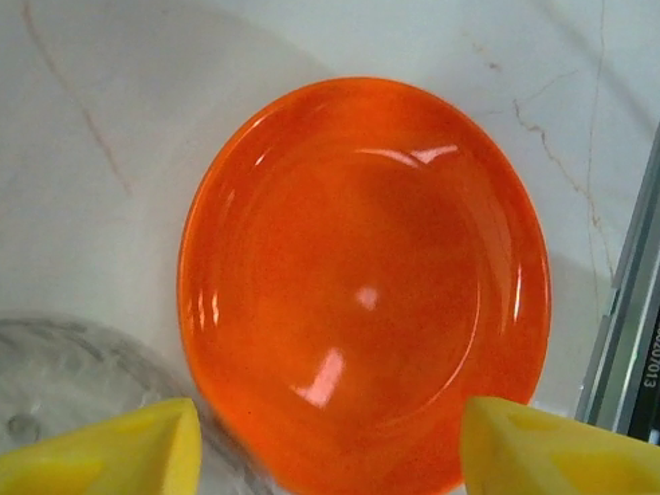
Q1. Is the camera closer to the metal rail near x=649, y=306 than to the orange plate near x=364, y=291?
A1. no

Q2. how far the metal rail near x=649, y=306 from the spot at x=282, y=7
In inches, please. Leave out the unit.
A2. 9.3

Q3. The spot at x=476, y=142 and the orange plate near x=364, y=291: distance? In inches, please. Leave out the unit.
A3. 3.0

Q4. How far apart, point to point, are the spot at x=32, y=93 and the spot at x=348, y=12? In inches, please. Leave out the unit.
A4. 4.8

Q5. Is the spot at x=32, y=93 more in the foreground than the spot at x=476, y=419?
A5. no

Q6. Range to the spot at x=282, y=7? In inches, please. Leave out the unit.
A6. 7.7

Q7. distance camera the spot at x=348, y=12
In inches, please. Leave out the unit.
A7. 8.3

